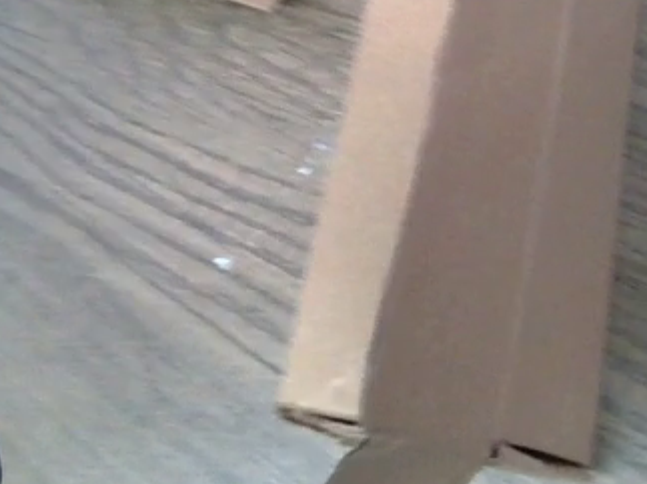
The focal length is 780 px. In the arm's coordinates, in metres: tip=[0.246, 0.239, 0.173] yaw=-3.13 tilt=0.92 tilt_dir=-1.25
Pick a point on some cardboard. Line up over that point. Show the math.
Cardboard: at (455, 307)
Going straight down, the gripper lands at: (453, 464)
Error right in the picture ≈ 0.003 m
Error up in the picture ≈ 0.027 m
Picture right, in the arm's axes = (cos(yaw), sin(yaw)) = (cos(-3.13), sin(-3.13)) = (-1.000, -0.012)
Picture up, in the arm's axes = (-sin(yaw), cos(yaw)) = (0.012, -1.000)
Move = error right × picture right + error up × picture up = 0.003 × (-1.000, -0.012) + 0.027 × (0.012, -1.000) = (-0.003, -0.027) m
Goal = tip + move = (0.246, 0.239) + (-0.003, -0.027) = (0.243, 0.212) m
Distance to move = √((-0.003)² + (-0.027)²) = 0.027 m
Lined up to begin with (within 0.02 m)? 0.027 ≥ 0.02, so no
